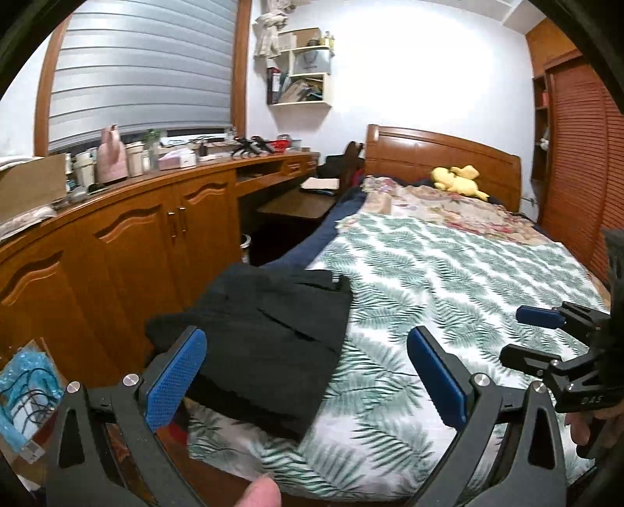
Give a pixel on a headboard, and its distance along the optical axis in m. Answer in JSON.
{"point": [441, 152], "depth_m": 1.513}
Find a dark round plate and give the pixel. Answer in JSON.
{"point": null}
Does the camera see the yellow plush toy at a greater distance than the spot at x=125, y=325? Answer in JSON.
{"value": true}
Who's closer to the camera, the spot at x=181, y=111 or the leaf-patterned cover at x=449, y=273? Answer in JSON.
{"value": "leaf-patterned cover at x=449, y=273"}
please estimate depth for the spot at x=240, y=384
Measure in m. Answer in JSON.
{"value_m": 0.227}
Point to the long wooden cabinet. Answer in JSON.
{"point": [129, 242]}
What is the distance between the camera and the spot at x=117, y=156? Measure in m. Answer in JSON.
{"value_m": 0.613}
